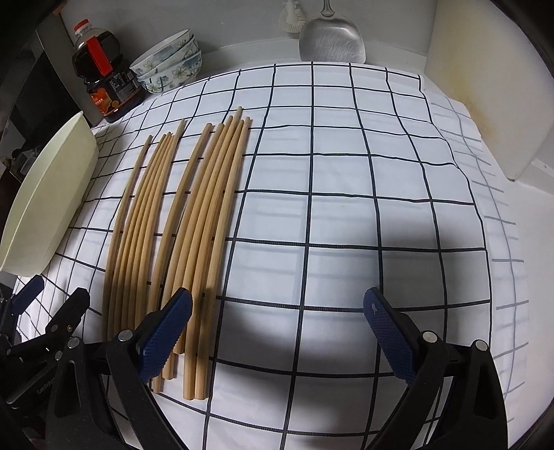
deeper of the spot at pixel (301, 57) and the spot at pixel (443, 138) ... the spot at pixel (301, 57)
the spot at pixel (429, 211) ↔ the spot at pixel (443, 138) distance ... 103 millimeters
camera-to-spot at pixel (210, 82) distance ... 221 millimeters
